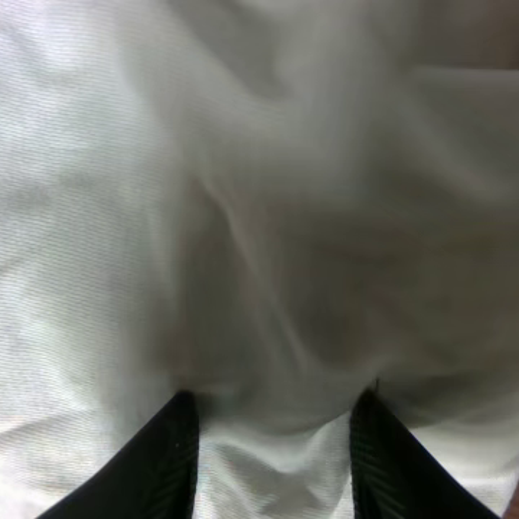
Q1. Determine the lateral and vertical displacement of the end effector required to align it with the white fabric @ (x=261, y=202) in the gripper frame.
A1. 0.3 cm to the left / 4.0 cm up

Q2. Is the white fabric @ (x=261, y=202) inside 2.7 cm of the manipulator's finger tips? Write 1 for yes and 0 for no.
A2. 0

